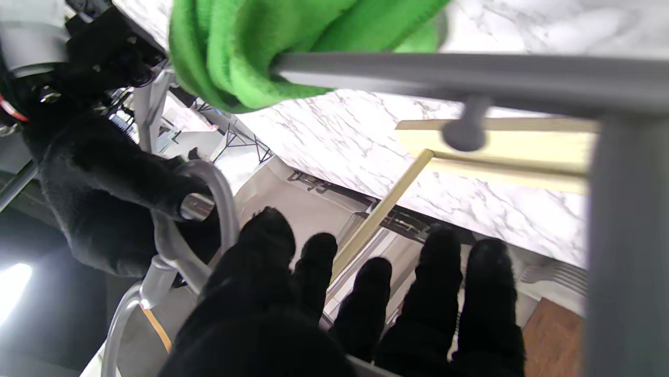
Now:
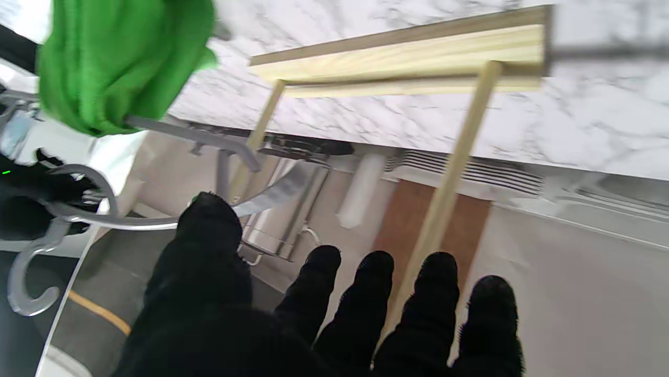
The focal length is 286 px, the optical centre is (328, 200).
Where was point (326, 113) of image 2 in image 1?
[463, 194]
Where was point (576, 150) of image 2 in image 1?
out of view
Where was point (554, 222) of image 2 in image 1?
out of view
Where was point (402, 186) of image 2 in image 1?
[546, 308]
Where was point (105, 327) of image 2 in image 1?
[158, 349]
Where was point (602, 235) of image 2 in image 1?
out of view
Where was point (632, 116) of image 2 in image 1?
out of view
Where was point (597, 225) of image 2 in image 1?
out of view
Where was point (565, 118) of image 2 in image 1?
out of view
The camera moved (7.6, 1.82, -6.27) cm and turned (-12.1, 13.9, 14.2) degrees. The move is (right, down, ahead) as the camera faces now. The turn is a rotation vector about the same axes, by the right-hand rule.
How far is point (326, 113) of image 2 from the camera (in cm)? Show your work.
Match in image 1: (463, 194)
Lens distortion: small
With the camera's turn undone = (463, 194) rotated by (12.1, -13.9, -14.2) degrees = (377, 112)
Disparity in x = 377 − 326 = 51 px
Pixels from centre = 377 − 328 = 49 px
Depth = (focal length × move right − pixels from centre × move ahead) / disparity = (286 × 7.6 − 49 × (-6.27)) / 51 = (2173.6 − (-307.23)) / 51 = 2480.83 / 51 = 48.6 cm
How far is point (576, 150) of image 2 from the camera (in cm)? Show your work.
Match in image 1: out of view, so can't triangulate
Estimated depth ≈ 33.7 cm
